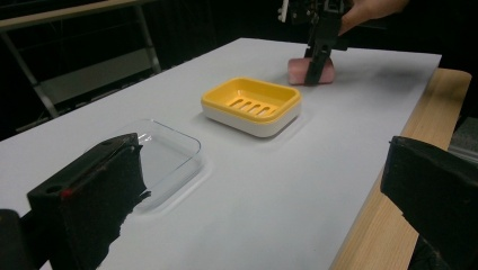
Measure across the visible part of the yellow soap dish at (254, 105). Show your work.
Actual span ≈ 13.9 cm
Opposite edges: (203, 96), (296, 116)
Apparent span = √((296 - 203)² + (116 - 96)²) = 95 px
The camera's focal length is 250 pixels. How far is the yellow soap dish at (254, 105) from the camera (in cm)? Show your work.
Distance = focal length · actual span / apparent span = 250 · 13.9 / 95 = 36.6 cm
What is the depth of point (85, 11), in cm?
131.3
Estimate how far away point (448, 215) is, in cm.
6.5
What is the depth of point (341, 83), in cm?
42.6
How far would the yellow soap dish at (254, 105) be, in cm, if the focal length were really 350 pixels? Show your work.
Distance = focal length · actual span / apparent span = 350 · 13.9 / 95 = 51.2 cm
